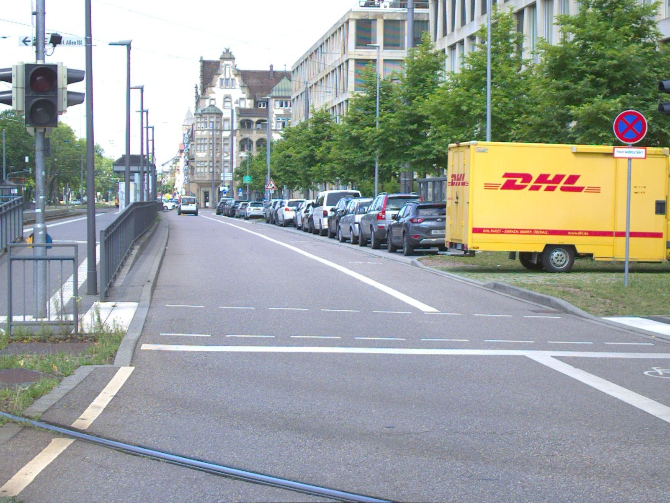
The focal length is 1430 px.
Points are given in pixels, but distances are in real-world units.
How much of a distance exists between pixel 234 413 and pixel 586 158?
74.6 ft

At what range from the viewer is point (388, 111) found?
64611 millimetres

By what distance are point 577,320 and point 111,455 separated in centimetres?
982

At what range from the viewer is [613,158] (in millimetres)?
31020

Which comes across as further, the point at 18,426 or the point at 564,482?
the point at 18,426

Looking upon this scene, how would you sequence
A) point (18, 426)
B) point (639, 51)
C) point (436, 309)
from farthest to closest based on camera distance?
1. point (639, 51)
2. point (436, 309)
3. point (18, 426)

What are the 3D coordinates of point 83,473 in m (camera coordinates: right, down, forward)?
(-1.28, 1.13, 7.31)

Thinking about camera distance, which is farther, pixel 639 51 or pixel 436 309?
pixel 639 51

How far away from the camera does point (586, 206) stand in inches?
1220

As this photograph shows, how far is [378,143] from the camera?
7389 cm

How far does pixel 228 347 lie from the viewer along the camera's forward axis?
41.9ft

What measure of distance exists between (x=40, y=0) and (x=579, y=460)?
13956 millimetres

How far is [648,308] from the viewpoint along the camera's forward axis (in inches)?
740

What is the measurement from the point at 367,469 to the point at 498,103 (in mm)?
42012

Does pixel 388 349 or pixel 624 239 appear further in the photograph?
pixel 624 239

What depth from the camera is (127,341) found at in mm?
12868

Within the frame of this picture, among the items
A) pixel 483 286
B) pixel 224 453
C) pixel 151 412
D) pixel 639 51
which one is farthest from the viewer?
pixel 639 51

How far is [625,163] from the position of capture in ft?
102

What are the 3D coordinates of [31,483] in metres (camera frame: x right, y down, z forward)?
(-1.51, 1.14, 7.11)

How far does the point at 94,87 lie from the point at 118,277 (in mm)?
3753

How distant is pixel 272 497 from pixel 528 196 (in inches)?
968

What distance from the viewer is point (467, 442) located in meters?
8.40

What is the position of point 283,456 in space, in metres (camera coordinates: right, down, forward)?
(-0.28, 1.11, 7.84)
